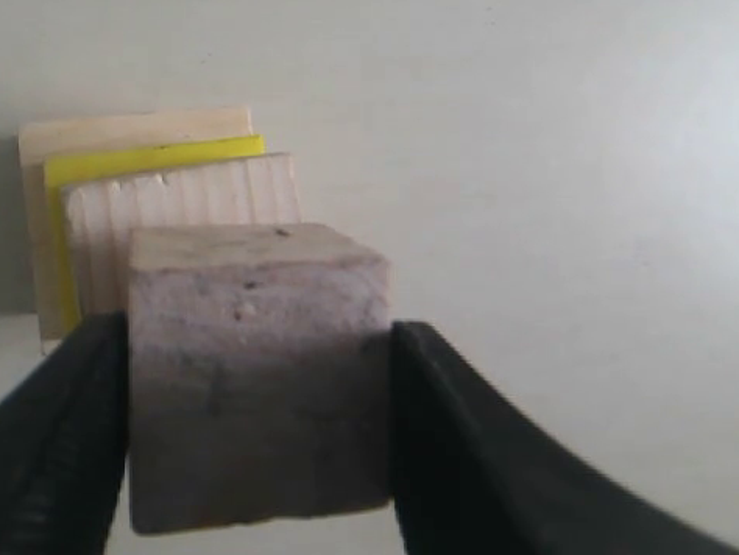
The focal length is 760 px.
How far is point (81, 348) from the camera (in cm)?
10.1
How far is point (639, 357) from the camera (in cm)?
41.2
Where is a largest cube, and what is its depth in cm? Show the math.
Location: (258, 323)
Endpoints: (132, 379), (387, 377)
Apparent span = √((387 - 132)² + (379 - 377)²) = 255 px
True span ≈ 3.6 cm
Distance = focal length × true span / apparent span = 760 × 3.6 / 255 = 10.7 cm
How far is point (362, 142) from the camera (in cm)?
36.7
